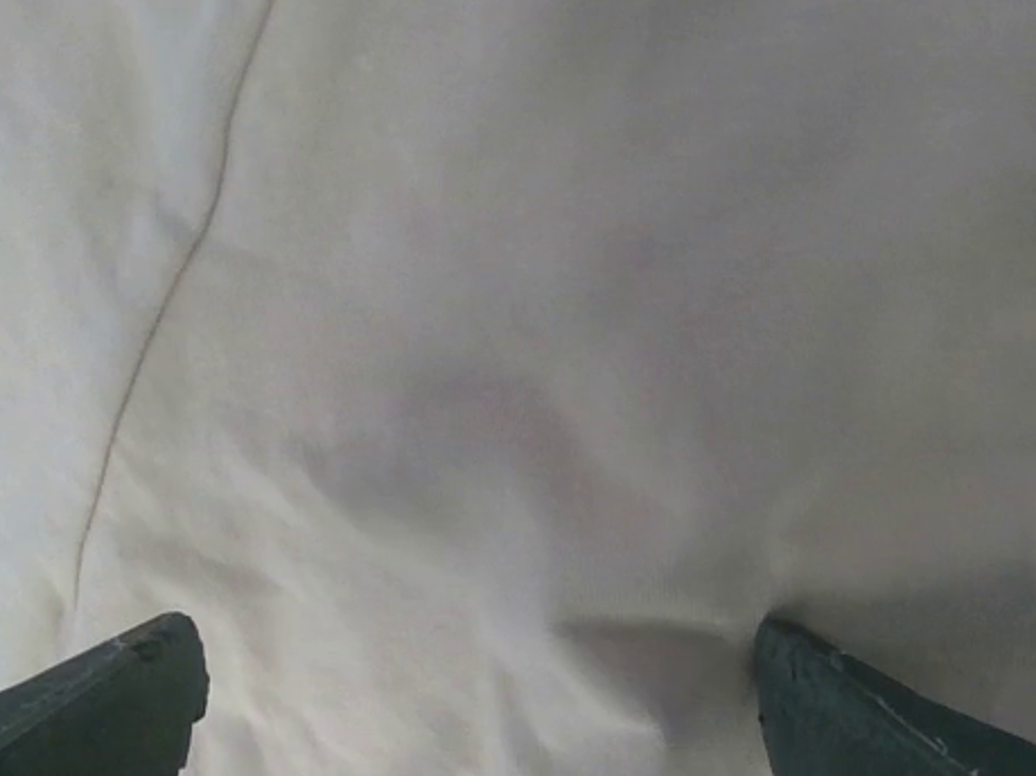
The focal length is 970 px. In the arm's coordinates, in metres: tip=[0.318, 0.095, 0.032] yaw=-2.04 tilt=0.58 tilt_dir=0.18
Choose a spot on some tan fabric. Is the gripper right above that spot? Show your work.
Tan fabric: pixel (477, 337)
Going straight down, the gripper lands at: (512, 611)
Gap right in the picture: about -0.006 m
Gap up in the picture: about 0.044 m
Picture right, in the arm's axes = (cos(yaw), sin(yaw)) = (cos(-2.04), sin(-2.04)) = (-0.452, -0.892)
Picture up, in the arm's axes = (-sin(yaw), cos(yaw)) = (0.892, -0.452)
Move = gap right * picture right + gap up * picture up = -0.006 * (-0.452, -0.892) + 0.044 * (0.892, -0.452) = (0.042, -0.015) m
Target = tip + move = (0.318, 0.095) + (0.042, -0.015) = (0.360, 0.080) m
Length of the move = sqrt(0.042^2 + (-0.015)^2) = 0.045 m
Lined up (within 0.02 m)? 0.045 >= 0.02, so no
